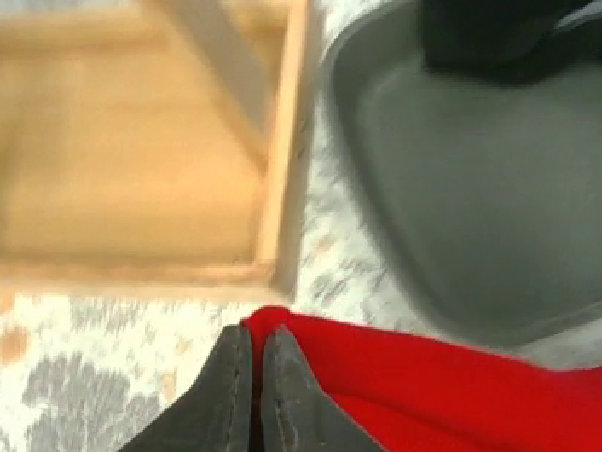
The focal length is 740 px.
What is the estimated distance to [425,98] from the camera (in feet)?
1.83

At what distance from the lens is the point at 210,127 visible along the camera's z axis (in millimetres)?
595

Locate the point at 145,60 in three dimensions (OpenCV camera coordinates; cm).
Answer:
(-13.4, -14.2, 63.5)

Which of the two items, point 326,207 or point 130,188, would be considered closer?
point 326,207

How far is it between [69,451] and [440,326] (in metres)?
0.29

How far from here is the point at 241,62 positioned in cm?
46.3

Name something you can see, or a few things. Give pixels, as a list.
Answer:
- red underwear (507,415)

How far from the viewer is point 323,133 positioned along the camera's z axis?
22.43 inches

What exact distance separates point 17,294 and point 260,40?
0.938 ft

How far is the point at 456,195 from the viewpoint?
0.53m

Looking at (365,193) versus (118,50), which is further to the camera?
(118,50)

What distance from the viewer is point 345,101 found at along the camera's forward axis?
0.53m

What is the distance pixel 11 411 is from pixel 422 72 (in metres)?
0.41

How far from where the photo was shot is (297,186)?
0.53 metres

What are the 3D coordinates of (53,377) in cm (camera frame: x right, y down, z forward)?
(-19.1, 11.7, 55.7)

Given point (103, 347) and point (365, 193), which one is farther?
point (103, 347)

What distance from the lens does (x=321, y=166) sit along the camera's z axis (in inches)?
22.14

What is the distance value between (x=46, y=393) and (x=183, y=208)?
6.95 inches
